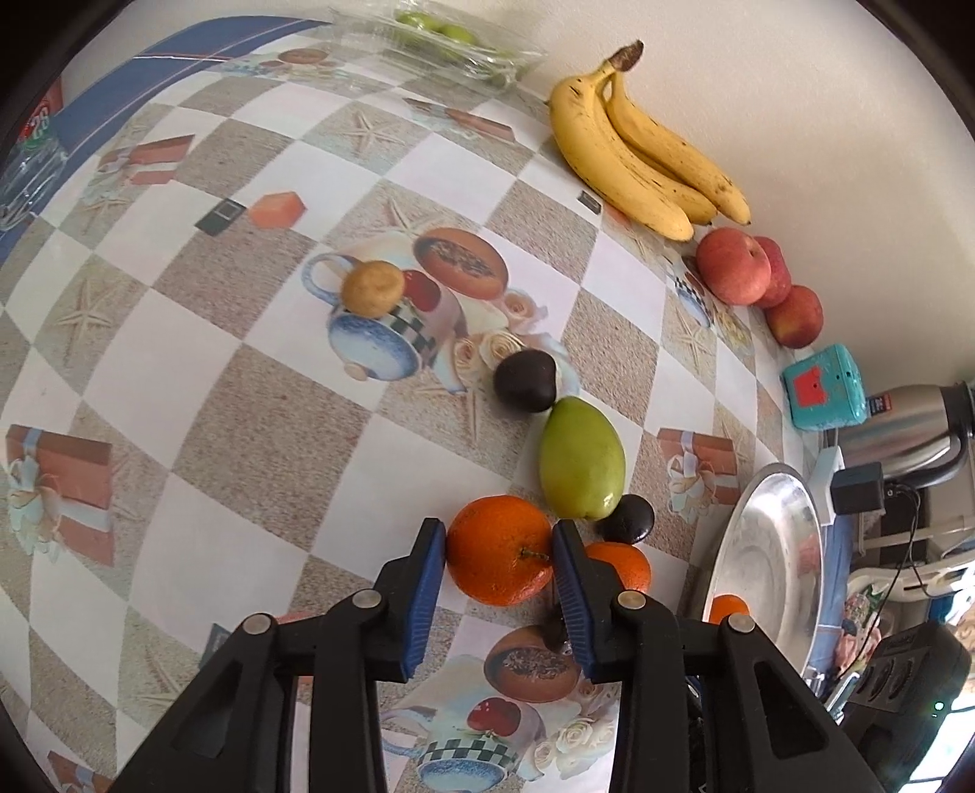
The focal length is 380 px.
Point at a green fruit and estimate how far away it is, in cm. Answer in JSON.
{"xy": [580, 450], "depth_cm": 14.6}
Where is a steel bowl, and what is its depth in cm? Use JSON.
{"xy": [766, 560], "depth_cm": 24.5}
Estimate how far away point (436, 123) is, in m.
0.20
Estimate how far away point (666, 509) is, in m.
0.20
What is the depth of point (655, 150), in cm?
24.1
